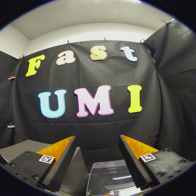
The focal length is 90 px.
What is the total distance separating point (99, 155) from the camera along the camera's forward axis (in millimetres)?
741

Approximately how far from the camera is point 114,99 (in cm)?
83.1

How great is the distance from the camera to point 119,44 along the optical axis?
933mm

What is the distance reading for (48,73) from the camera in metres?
0.851

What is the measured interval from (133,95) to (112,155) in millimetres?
750

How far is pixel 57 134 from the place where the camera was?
2.527 feet

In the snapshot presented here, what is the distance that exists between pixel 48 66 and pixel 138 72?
3.361 ft

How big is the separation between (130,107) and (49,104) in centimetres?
81.3

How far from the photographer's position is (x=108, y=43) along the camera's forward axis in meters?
0.932

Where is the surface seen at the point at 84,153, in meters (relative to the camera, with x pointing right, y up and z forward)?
(-0.138, -0.656, 0.742)

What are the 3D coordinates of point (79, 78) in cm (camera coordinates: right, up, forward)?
(-18.4, 22.6, 85.4)

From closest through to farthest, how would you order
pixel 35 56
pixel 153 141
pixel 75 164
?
pixel 75 164, pixel 153 141, pixel 35 56

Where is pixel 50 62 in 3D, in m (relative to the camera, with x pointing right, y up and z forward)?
(-0.550, 0.488, 0.872)

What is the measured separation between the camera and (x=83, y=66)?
87.3 centimetres

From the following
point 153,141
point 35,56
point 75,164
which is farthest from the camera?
point 35,56

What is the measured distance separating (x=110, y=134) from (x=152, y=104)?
0.571 m

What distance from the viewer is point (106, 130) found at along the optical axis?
0.789 m

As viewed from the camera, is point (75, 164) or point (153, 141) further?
point (153, 141)

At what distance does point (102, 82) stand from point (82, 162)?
766mm

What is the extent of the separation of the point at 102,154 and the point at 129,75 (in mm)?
992

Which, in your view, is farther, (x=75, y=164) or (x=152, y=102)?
(x=152, y=102)

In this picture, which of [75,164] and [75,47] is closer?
[75,164]

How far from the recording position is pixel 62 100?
32.24 inches
